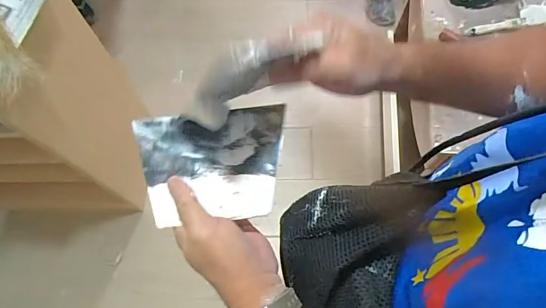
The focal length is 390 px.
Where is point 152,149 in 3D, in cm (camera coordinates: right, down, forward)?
(-11.2, -0.4, 36.0)

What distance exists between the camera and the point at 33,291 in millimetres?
1152

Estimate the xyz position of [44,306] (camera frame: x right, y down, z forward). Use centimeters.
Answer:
(-66.8, 44.6, 113.7)

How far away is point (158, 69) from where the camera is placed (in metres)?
1.749

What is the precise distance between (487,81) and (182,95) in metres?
1.111

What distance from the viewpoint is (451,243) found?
0.906 ft

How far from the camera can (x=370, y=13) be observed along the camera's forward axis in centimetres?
159.4

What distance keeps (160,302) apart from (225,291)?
0.928 metres

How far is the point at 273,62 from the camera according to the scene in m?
0.293

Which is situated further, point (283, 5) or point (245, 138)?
point (283, 5)

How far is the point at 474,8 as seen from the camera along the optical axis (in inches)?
35.08

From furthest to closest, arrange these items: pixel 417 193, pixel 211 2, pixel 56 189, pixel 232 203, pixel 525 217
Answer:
pixel 211 2, pixel 56 189, pixel 232 203, pixel 417 193, pixel 525 217

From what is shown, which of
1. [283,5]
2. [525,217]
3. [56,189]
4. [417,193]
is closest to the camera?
[525,217]

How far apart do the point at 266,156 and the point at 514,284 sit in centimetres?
20.9

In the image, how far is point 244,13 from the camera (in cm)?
180.0

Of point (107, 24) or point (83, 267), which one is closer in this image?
point (83, 267)

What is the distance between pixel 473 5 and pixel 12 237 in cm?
144.1

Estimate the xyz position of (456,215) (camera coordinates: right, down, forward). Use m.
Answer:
(0.132, 0.044, 0.279)

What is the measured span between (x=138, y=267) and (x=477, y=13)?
1.128 m

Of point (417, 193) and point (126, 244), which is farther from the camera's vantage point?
point (126, 244)

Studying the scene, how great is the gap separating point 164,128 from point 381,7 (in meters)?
1.444

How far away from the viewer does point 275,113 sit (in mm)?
357

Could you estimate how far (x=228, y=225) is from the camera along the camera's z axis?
32.0 cm
